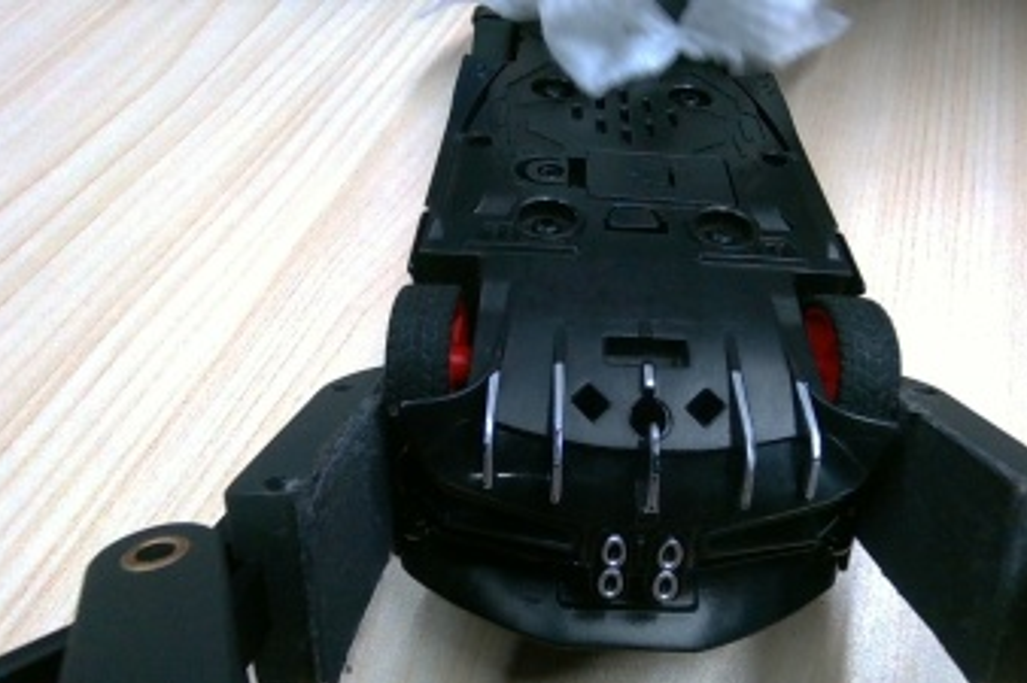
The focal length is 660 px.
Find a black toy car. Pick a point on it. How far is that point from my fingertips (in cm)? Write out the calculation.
Where the fingertips would meet: pixel (621, 408), depth ~ 11.4 cm
Black toy car: pixel (642, 359), depth ~ 7.6 cm
Ahead = object depth - fingertip depth = 7.6 - 11.4 = -3.8 cm
Right of the fingertips ~ -0.1 cm
Down from the fingertips ~ -0.8 cm
Distance = sqrt(ahead**2 + right**2 + down**2) = sqrt((-3.8)**2 + (-0.1)**2 + (-0.8)**2) = 3.9 cm
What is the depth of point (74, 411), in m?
0.134
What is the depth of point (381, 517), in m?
0.080
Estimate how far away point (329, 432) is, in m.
0.071
